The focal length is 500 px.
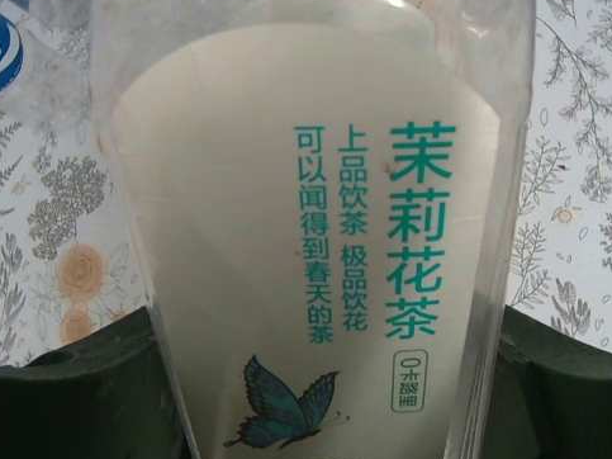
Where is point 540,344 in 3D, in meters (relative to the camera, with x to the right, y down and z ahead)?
(0.038, 0.019, 0.080)

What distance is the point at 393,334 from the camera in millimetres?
63

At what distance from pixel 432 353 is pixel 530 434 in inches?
0.66

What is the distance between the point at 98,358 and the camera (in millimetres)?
78

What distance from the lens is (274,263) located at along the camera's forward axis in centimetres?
6.0

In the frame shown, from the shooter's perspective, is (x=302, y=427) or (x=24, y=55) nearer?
(x=302, y=427)

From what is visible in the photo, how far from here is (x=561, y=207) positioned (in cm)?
29.7

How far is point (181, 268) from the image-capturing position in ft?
0.21

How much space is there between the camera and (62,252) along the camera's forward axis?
38.7cm

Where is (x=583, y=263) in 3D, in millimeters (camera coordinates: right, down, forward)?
(167, 20, 291)

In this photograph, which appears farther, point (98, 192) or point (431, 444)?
point (98, 192)

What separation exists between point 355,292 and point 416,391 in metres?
0.02

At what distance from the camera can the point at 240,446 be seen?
79mm

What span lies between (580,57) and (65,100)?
38.1cm

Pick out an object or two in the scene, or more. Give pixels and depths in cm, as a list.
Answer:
- tall narrow bottle (308, 152): 5.2 cm

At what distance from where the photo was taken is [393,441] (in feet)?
0.24

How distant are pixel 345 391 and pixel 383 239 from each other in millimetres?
25
